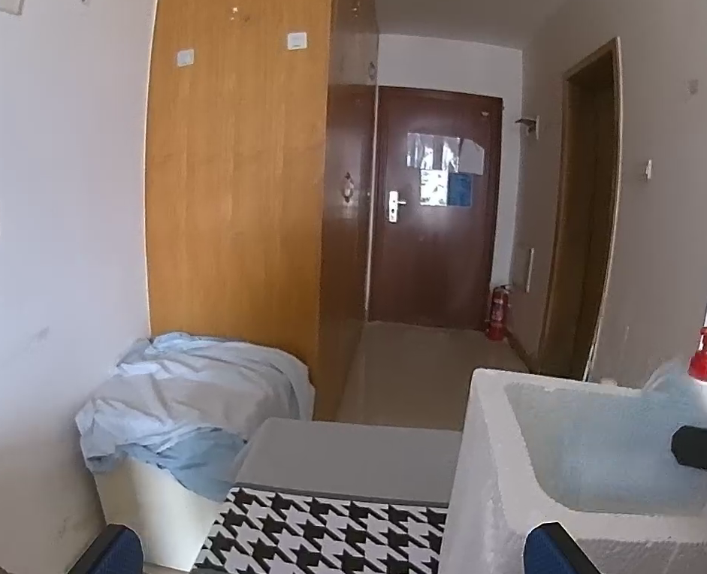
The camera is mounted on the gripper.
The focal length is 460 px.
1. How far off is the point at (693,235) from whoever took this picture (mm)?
Around 1303 millimeters.
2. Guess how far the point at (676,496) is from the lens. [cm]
Somewhere near 24.7 centimeters.
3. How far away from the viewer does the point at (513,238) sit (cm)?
About 379.1 centimeters.
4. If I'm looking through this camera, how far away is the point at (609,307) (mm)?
Around 1953 millimeters.
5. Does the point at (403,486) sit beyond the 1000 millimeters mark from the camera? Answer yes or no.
no
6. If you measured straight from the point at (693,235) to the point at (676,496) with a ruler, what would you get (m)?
Roughly 1.470 meters in a straight line.
